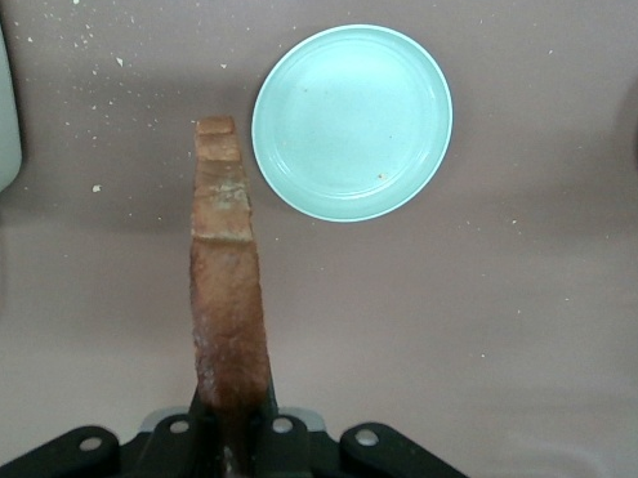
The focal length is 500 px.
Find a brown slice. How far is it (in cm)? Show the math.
Location: (227, 302)
Edge pixels: (191, 272), (258, 267)
Size in the image = √((258 − 191)² + (272 − 267)²) = 67 px
Real size ≈ 1.6 cm
Distance from the camera = focal length × real size / size in the image = 500 × 1.6 / 67 = 11.9 cm
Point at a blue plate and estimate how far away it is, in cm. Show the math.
Location: (352, 121)
Edge pixels: (280, 194), (424, 50)
Size in the image = √((424 − 280)² + (194 − 50)²) = 204 px
Real size ≈ 19.7 cm
Distance from the camera = focal length × real size / size in the image = 500 × 19.7 / 204 = 48.3 cm
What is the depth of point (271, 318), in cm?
59.9
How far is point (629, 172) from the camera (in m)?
0.553
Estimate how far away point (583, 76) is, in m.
0.507
